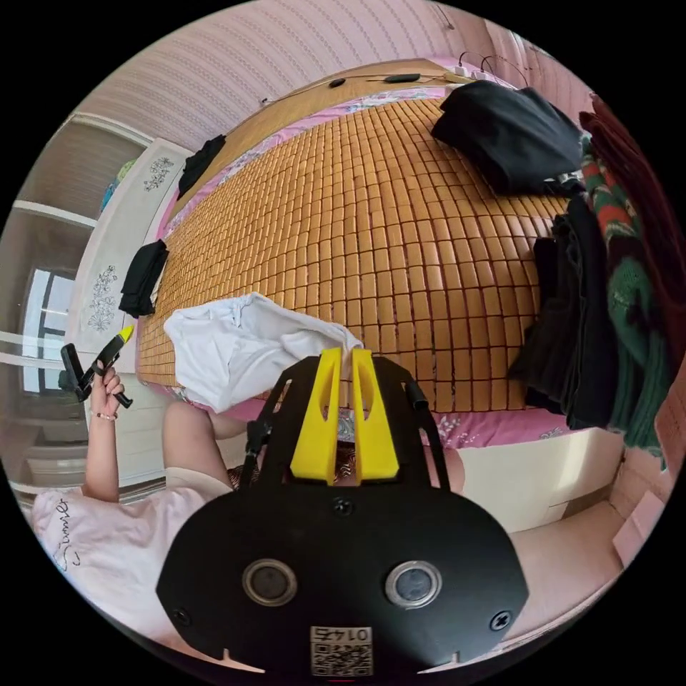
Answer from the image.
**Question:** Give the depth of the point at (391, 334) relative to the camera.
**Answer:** 25.9 cm

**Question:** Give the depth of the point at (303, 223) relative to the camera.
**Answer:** 33.7 cm

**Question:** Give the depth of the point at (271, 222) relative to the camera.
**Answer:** 38.0 cm

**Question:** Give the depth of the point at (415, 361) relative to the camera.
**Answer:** 24.6 cm

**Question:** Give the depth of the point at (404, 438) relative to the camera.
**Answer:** 6.8 cm

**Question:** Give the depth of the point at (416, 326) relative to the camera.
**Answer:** 24.7 cm

